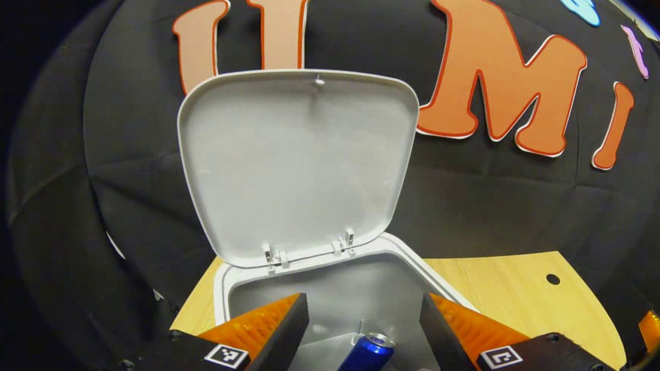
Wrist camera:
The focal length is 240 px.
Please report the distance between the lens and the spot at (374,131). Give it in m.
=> 0.211 metres
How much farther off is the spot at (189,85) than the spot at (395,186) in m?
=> 0.108 metres
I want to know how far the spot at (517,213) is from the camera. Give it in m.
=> 0.459 metres
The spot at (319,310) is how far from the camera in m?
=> 0.331 metres
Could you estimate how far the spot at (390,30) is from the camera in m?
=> 0.287 metres
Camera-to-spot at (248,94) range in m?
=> 0.153 metres
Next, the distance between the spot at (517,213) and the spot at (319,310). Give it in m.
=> 0.526 metres
